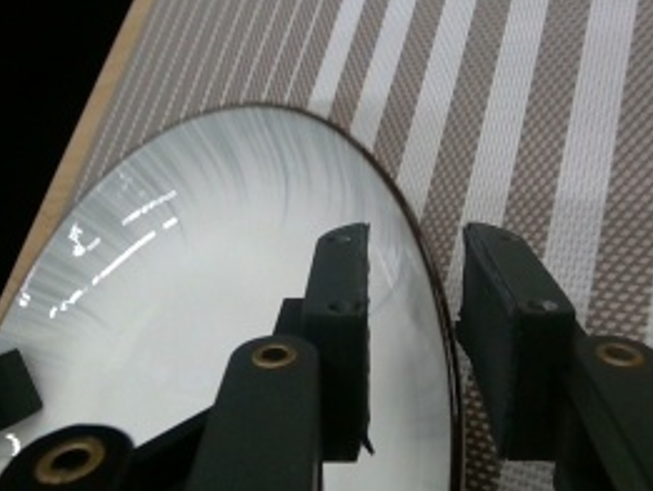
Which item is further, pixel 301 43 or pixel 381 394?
pixel 301 43

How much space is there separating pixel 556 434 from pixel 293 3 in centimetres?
19.0

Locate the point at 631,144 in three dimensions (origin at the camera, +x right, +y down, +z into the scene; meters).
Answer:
(0.066, -0.022, 0.112)

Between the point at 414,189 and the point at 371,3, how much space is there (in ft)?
0.253

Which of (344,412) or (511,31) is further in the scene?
(511,31)

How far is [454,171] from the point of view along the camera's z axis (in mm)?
139

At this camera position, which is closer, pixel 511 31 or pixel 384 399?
pixel 384 399

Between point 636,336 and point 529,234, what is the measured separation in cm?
3.2

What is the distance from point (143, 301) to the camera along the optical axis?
0.624 feet

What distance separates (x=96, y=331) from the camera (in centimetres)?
19.5

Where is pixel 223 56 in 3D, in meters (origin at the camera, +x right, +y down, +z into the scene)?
(-0.043, -0.080, 0.232)

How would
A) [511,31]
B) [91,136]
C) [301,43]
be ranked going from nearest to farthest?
[511,31] < [301,43] < [91,136]

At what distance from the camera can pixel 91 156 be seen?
0.920 ft

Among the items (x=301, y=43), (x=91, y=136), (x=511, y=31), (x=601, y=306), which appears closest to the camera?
(x=601, y=306)

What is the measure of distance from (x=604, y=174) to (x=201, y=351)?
0.404ft

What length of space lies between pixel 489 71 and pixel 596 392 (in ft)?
0.342

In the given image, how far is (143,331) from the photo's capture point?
0.617 feet

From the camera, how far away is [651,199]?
0.106 metres

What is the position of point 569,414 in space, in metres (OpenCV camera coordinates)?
(0.032, 0.022, 0.069)

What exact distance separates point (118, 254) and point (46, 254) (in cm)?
2.6

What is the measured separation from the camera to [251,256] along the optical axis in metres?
0.172

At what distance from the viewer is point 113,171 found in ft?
0.615

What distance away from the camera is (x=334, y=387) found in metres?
0.073
